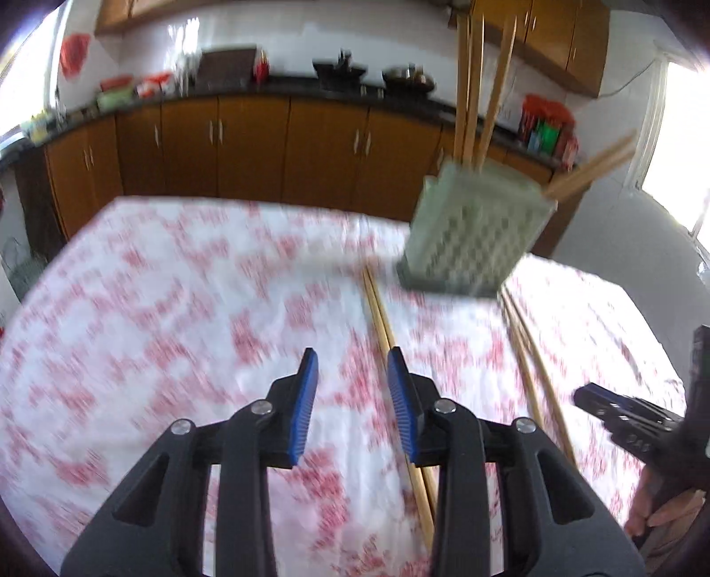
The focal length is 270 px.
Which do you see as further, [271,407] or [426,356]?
[426,356]

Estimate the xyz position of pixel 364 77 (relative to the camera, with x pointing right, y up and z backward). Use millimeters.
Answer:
(75, 1372, -1376)

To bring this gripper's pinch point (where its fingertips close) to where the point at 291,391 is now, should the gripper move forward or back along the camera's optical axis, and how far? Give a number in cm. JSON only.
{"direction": "back", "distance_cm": 4.5}

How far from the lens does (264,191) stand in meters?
1.347

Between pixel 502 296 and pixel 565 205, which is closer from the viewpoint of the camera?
pixel 502 296

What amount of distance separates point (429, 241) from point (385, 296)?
70 mm

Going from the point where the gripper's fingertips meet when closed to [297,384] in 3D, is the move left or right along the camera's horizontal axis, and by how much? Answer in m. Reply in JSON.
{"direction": "left", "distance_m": 0.019}

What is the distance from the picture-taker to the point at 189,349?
0.593 ft

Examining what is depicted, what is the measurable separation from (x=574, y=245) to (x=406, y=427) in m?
2.070

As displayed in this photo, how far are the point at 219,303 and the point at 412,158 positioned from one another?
130.4cm

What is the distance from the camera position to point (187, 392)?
0.156 metres

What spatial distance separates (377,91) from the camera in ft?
3.959

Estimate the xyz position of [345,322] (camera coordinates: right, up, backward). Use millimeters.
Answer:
(-7, -28, -236)

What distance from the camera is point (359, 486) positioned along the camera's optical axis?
0.449 feet

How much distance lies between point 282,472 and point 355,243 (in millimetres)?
261

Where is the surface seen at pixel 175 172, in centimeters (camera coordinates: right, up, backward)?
(-101.6, 66.6, -120.6)

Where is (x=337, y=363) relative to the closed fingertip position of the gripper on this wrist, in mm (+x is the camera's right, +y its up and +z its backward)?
(-12, -21, -73)

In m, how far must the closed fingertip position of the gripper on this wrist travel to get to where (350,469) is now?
0.079

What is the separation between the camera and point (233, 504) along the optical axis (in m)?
0.040

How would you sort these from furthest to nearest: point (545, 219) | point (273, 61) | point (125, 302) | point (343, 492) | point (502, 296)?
point (273, 61)
point (502, 296)
point (545, 219)
point (125, 302)
point (343, 492)

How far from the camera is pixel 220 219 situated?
12.53 inches

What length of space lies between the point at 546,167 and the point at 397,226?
4.988 ft

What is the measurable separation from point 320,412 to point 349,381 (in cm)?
3.4

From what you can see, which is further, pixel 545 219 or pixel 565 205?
pixel 565 205

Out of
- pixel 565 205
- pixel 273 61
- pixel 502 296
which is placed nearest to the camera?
pixel 502 296

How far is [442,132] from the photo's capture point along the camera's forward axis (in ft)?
3.781

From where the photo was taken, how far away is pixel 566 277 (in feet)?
1.364
